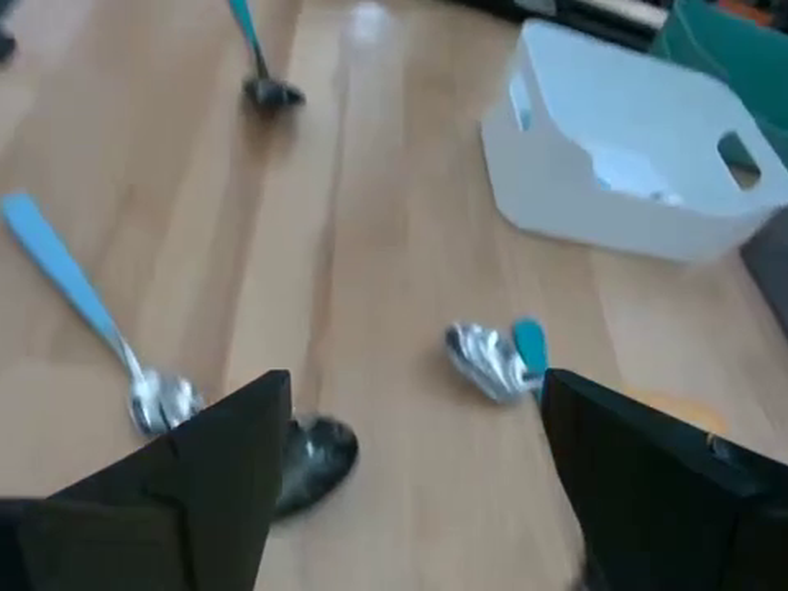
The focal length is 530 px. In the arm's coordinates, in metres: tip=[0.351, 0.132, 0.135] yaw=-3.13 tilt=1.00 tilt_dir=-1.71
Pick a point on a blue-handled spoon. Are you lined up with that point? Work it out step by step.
Blue-handled spoon: pixel (166, 399)
Spot straight below the gripper: (307, 534)
Gap right in the picture ≈ -0.066 m
Gap up in the picture ≈ 0.047 m
Picture right, in the arm's axes = (cos(yaw), sin(yaw)) = (cos(-3.13), sin(-3.13)) = (-1.000, -0.012)
Picture up, in the arm's axes = (-sin(yaw), cos(yaw)) = (0.012, -1.000)
Move = gap right · picture right + gap up · picture up = -0.066 · (-1.000, -0.012) + 0.047 · (0.012, -1.000) = (0.067, -0.046) m
Target = tip + move = (0.351, 0.132) + (0.067, -0.046) = (0.418, 0.086) m
Length of the move = √(0.067² + (-0.046)²) = 0.081 m
Lined up (within 0.02 m)? 0.081 ≥ 0.02, so no
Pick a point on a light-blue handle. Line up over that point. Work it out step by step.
Light-blue handle: pixel (41, 243)
Spot straight below the gripper: (307, 534)
Gap right in the picture ≈ -0.140 m
Gap up in the picture ≈ 0.119 m
Picture right, in the arm's axes = (cos(yaw), sin(yaw)) = (cos(-3.13), sin(-3.13)) = (-1.000, -0.012)
Picture up, in the arm's axes = (-sin(yaw), cos(yaw)) = (0.012, -1.000)
Move = gap right · picture right + gap up · picture up = -0.140 · (-1.000, -0.012) + 0.119 · (0.012, -1.000) = (0.141, -0.117) m
Target = tip + move = (0.351, 0.132) + (0.141, -0.117) = (0.492, 0.015) m
Length of the move = √(0.141² + (-0.117)²) = 0.183 m
Lined up before the move (within 0.02 m)? 0.183 ≥ 0.02, so no
